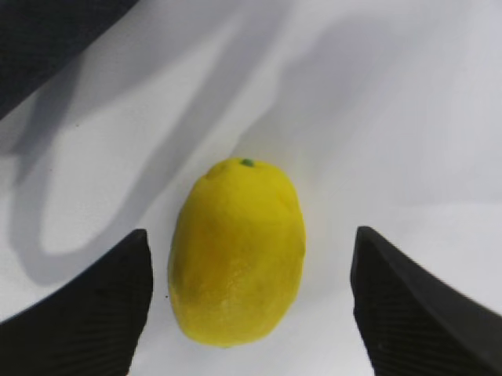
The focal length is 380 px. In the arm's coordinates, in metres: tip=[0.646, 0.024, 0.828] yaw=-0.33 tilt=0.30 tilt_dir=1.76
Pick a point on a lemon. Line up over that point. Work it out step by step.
Lemon: pixel (235, 251)
Going straight down, the gripper lands at: (252, 245)
Gap right in the picture ≈ -0.006 m
Gap up in the picture ≈ -0.002 m
Picture right, in the arm's axes = (cos(yaw), sin(yaw)) = (cos(-0.33), sin(-0.33)) = (0.946, -0.324)
Picture up, in the arm's axes = (-sin(yaw), cos(yaw)) = (0.324, 0.946)
Move = gap right × picture right + gap up × picture up = -0.006 × (0.946, -0.324) + (-0.002) × (0.324, 0.946) = (-0.006, 0.000) m
Target = tip + move = (0.646, 0.024) + (-0.006, 0.000) = (0.640, 0.024) m
Distance to move = √((-0.006)² + 0.000²) = 0.006 m
Lined up to begin with (within 0.02 m)? 0.006 < 0.02, so yes
